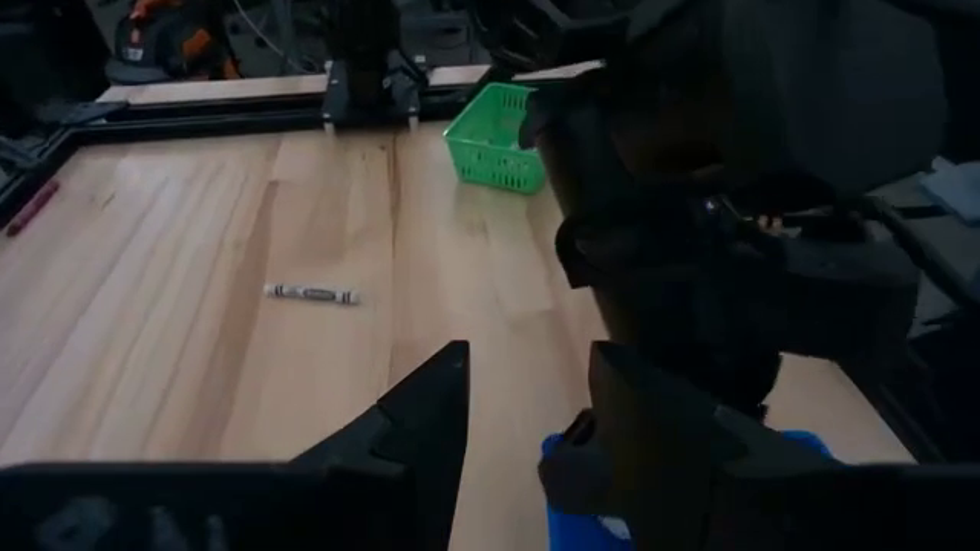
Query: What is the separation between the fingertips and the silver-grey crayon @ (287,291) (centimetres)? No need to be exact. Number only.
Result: 37
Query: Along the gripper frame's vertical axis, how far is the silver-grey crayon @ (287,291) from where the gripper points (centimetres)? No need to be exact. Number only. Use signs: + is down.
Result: 10
